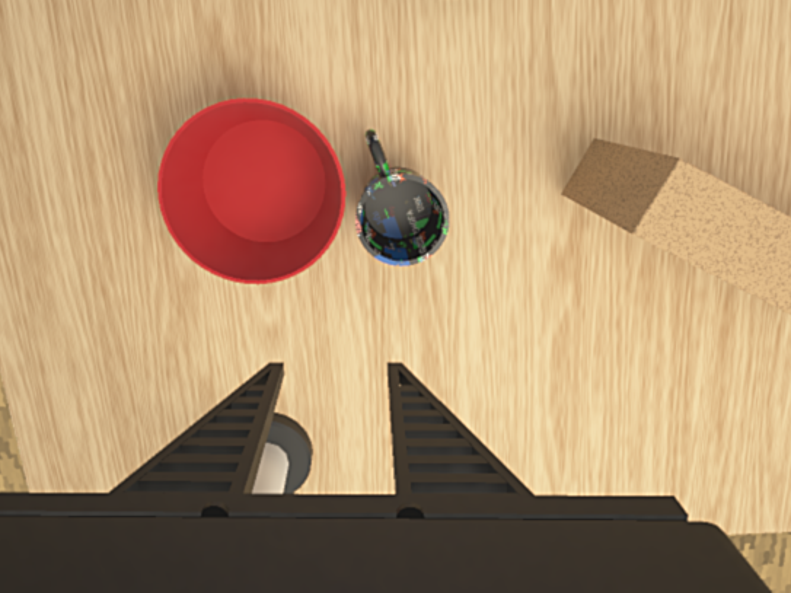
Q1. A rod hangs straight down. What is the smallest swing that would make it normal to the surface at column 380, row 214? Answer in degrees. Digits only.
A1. 0

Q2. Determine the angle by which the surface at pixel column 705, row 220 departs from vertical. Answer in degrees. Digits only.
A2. 90

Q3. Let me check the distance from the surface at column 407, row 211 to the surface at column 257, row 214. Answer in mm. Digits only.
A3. 135

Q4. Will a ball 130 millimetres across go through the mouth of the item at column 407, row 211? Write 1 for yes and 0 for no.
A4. 0

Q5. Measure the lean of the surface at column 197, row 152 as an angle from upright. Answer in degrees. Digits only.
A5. 18

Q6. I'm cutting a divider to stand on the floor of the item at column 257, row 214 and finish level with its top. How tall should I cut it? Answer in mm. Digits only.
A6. 61

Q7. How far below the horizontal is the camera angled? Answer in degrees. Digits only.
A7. 70

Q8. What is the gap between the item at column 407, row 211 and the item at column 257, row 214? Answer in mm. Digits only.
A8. 9

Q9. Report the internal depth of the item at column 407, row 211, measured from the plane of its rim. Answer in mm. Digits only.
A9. 63

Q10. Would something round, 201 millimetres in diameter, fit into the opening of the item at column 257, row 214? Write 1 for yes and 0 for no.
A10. 0

